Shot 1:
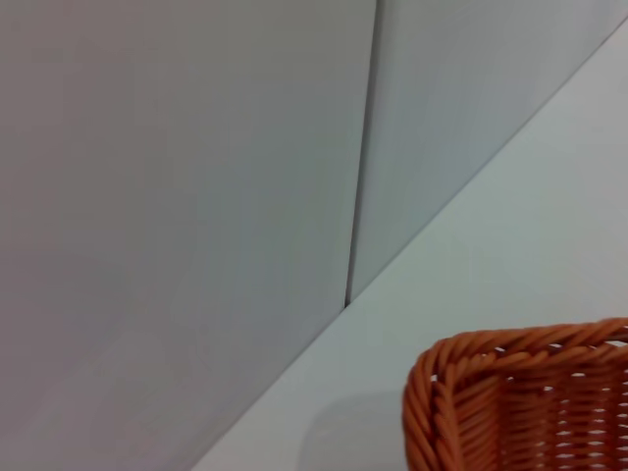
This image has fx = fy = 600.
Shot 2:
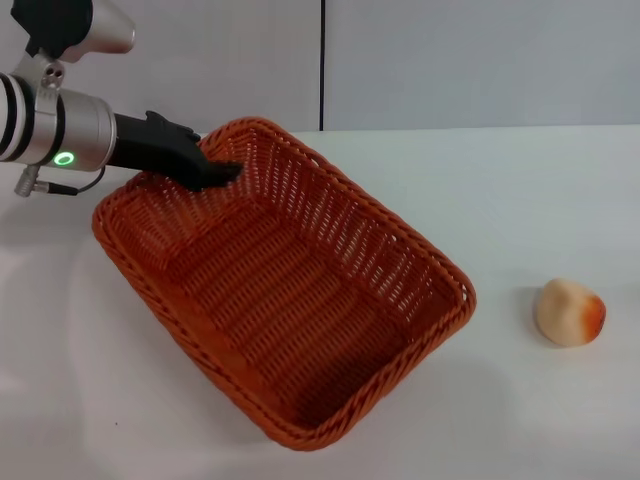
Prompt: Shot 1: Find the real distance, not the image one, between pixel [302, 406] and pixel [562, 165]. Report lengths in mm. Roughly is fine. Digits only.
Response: 293

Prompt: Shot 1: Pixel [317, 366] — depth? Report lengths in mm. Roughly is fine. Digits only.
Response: 343

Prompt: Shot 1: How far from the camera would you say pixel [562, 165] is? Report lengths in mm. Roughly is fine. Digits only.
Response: 474

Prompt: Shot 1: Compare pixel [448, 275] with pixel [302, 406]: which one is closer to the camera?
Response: pixel [302, 406]

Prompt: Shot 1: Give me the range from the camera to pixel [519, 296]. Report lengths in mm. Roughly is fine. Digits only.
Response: 384

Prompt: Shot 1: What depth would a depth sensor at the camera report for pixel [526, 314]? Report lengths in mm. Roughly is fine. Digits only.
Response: 375

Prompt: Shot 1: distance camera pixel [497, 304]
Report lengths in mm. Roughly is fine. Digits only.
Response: 380

